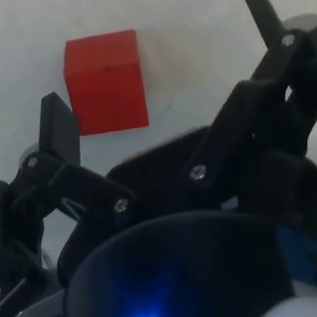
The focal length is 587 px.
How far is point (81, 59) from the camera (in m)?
0.385
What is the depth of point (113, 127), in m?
0.393
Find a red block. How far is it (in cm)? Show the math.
Position in the image: (104, 81)
Endpoints: (97, 36), (112, 131)
Apparent span = sqrt((112 - 97)**2 + (131 - 36)**2) = 96 px
True span ~ 6.7 cm
Distance from the camera = focal length * true span / apparent span = 587 * 6.7 / 96 = 41.0 cm
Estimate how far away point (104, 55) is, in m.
0.382
